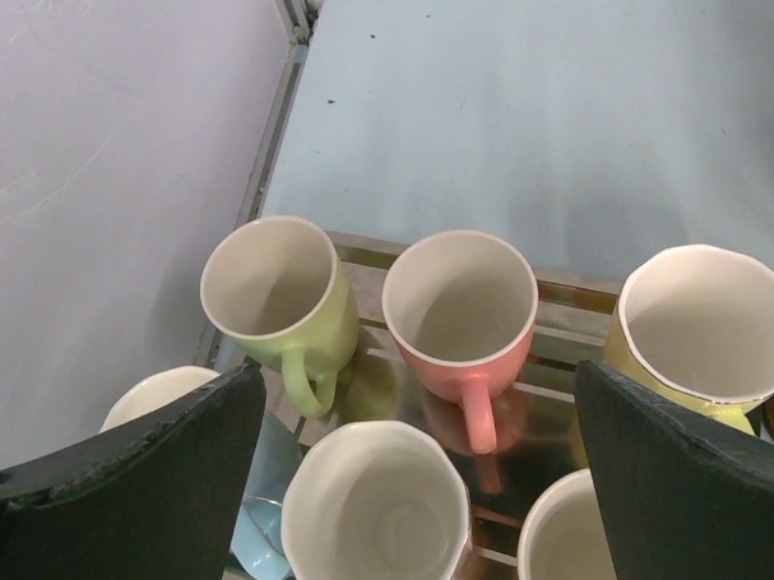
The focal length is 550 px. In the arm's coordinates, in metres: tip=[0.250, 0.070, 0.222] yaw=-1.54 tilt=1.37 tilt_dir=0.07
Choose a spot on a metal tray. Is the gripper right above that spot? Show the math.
Metal tray: pixel (510, 474)
Where the gripper would land: (454, 460)
Error right in the picture ≈ 0.023 m
Error up in the picture ≈ 0.015 m (measured in the arm's xy plane; from this camera angle, the point appears below the landing spot)
Picture right, in the arm's axes = (cos(yaw), sin(yaw)) = (cos(-1.54), sin(-1.54)) = (0.031, -1.000)
Picture up, in the arm's axes = (-sin(yaw), cos(yaw)) = (1.000, 0.031)
Move = error right × picture right + error up × picture up = 0.023 × (0.031, -1.000) + 0.015 × (1.000, 0.031) = (0.016, -0.023) m
Goal = tip + move = (0.250, 0.070) + (0.016, -0.023) = (0.266, 0.047) m
Distance to move = √(0.016² + (-0.023)²) = 0.028 m
Lined up (within 0.02 m)? 0.028 ≥ 0.02, so no
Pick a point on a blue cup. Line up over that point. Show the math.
Blue cup: pixel (277, 455)
Where the gripper would land: (454, 460)
Error right in the picture ≈ -0.094 m
Error up in the picture ≈ 0.011 m
Picture right, in the arm's axes = (cos(yaw), sin(yaw)) = (cos(-1.54), sin(-1.54)) = (0.031, -1.000)
Picture up, in the arm's axes = (-sin(yaw), cos(yaw)) = (1.000, 0.031)
Move = error right × picture right + error up × picture up = -0.094 × (0.031, -1.000) + 0.011 × (1.000, 0.031) = (0.008, 0.094) m
Goal = tip + move = (0.250, 0.070) + (0.008, 0.094) = (0.258, 0.164) m
Distance to move = √(0.008² + 0.094²) = 0.094 m
Lined up before moving (within 0.02 m)? 0.094 ≥ 0.02, so no
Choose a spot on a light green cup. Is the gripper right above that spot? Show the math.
Light green cup: pixel (277, 298)
Where the gripper would land: (454, 460)
Error right in the picture ≈ -0.127 m
Error up in the picture ≈ 0.130 m
Picture right, in the arm's axes = (cos(yaw), sin(yaw)) = (cos(-1.54), sin(-1.54)) = (0.031, -1.000)
Picture up, in the arm's axes = (-sin(yaw), cos(yaw)) = (1.000, 0.031)
Move = error right × picture right + error up × picture up = -0.127 × (0.031, -1.000) + 0.130 × (1.000, 0.031) = (0.126, 0.131) m
Goal = tip + move = (0.250, 0.070) + (0.126, 0.131) = (0.376, 0.201) m
Distance to move = √(0.126² + 0.131²) = 0.182 m
Lined up (within 0.02 m)? 0.182 ≥ 0.02, so no
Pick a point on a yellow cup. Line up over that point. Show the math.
Yellow cup: pixel (709, 330)
Where the gripper would land: (454, 460)
Error right in the picture ≈ 0.138 m
Error up in the picture ≈ 0.077 m
Picture right, in the arm's axes = (cos(yaw), sin(yaw)) = (cos(-1.54), sin(-1.54)) = (0.031, -1.000)
Picture up, in the arm's axes = (-sin(yaw), cos(yaw)) = (1.000, 0.031)
Move = error right × picture right + error up × picture up = 0.138 × (0.031, -1.000) + 0.077 × (1.000, 0.031) = (0.081, -0.136) m
Goal = tip + move = (0.250, 0.070) + (0.081, -0.136) = (0.331, -0.066) m
Distance to move = √(0.081² + (-0.136)²) = 0.158 m
Lined up before moving (within 0.02 m)? 0.158 ≥ 0.02, so no
